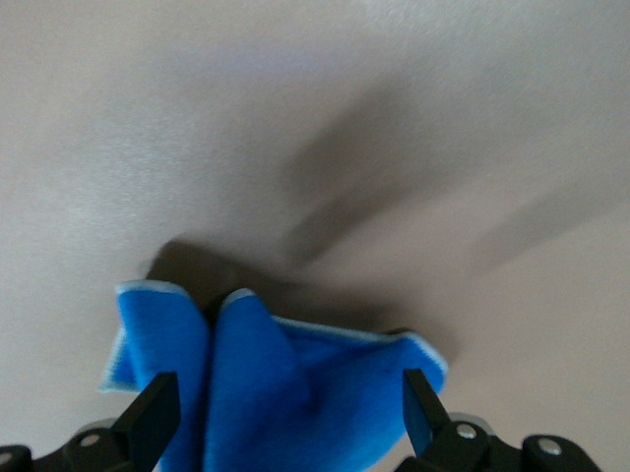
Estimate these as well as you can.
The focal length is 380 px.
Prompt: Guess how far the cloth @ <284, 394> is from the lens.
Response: 18.2 cm

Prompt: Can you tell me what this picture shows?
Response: A bunched-up blue cloth lies on a plain pale surface, with black gripper fingers reaching in at the bottom of the view.

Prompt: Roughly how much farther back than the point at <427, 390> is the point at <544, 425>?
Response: 11.4 cm

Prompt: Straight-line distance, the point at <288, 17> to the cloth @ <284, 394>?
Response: 16.3 cm

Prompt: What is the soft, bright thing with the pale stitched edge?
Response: A blue cloth

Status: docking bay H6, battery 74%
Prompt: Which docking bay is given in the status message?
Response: The docking bay given is H6.

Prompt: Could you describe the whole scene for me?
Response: A folded blue cloth with lighter stitching along its edges sits at the bottom of the view, between two black gripper fingers. The rest of the view is a smooth, pale greyish-beige surface. Soft dark shadows stretch across it above the cloth.

